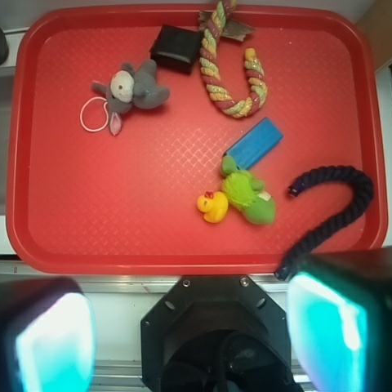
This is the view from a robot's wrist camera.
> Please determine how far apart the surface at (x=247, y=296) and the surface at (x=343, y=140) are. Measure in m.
0.203 m
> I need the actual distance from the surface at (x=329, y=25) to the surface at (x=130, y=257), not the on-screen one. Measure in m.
0.355 m
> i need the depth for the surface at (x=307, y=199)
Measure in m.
0.292 m
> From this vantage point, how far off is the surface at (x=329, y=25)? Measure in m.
0.310 m
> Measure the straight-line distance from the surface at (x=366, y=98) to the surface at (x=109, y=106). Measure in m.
0.283 m
